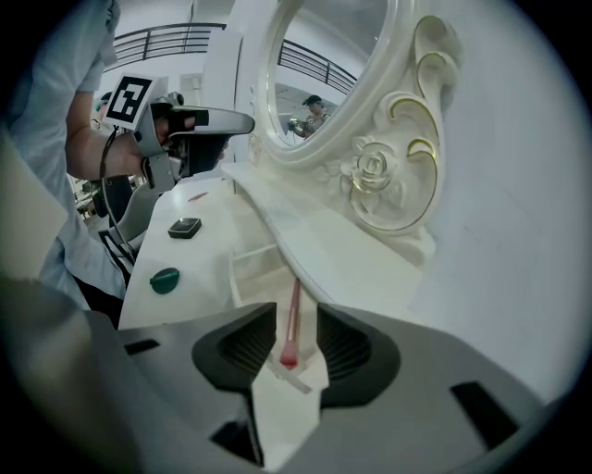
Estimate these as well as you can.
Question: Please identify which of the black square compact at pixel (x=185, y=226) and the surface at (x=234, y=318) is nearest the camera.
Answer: The surface at (x=234, y=318).

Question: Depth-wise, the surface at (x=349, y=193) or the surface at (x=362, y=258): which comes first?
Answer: The surface at (x=362, y=258).

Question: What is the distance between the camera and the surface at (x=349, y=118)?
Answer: About 15.9 cm.

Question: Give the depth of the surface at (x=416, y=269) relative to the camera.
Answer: About 14.9 cm.

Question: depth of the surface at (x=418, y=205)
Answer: About 13.1 cm.

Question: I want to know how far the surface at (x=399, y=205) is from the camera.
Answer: About 15.3 cm.

